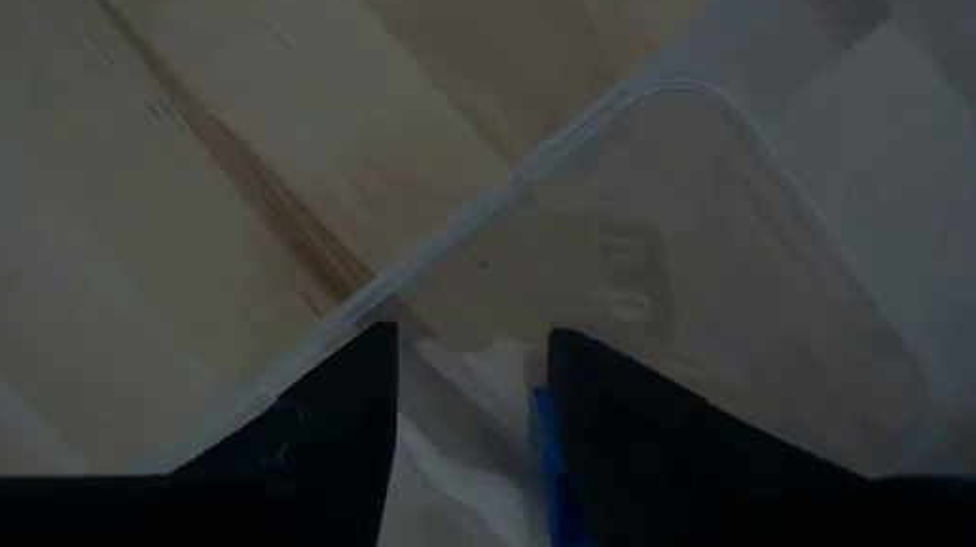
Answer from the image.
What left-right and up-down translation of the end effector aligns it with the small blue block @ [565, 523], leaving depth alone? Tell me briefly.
Approximately 0.026 m to the right and 0.066 m down.
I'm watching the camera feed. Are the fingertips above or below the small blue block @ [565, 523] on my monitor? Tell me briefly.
The fingertips appear above the small blue block @ [565, 523] in the picture.
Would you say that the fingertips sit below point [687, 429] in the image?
No.
